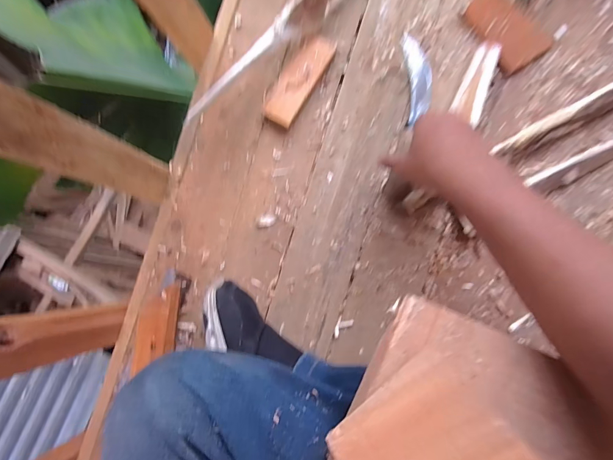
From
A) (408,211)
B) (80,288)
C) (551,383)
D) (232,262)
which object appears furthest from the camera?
(80,288)

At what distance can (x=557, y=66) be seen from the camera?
0.418 meters

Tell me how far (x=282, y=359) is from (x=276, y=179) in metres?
0.227

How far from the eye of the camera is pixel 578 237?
21.7cm

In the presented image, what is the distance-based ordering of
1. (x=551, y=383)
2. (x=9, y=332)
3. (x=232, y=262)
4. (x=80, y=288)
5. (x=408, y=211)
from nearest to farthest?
(x=551, y=383) < (x=9, y=332) < (x=408, y=211) < (x=232, y=262) < (x=80, y=288)

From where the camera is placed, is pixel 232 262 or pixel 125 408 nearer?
pixel 125 408

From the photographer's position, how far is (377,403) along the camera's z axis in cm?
22.3

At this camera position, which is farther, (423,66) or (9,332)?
(423,66)

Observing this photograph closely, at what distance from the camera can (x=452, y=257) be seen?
0.418 metres

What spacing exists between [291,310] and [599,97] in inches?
17.46

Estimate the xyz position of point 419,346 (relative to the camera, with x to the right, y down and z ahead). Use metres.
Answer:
(0.080, 0.083, 0.240)

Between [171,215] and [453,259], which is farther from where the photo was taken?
[171,215]

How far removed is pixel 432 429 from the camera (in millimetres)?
206

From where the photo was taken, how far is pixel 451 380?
215mm

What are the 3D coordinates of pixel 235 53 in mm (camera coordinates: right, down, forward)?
(-96, -238, 466)

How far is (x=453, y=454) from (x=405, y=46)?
0.443 m

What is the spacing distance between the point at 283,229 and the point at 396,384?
266mm

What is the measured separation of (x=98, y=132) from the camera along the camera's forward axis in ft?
1.112

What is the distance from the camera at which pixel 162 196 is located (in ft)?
1.527

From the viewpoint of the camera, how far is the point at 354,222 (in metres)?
0.441

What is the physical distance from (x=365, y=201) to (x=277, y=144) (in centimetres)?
14.0

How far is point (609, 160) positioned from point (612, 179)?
0.023m

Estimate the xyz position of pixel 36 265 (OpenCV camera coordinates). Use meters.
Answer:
(-1.158, 0.151, 1.455)
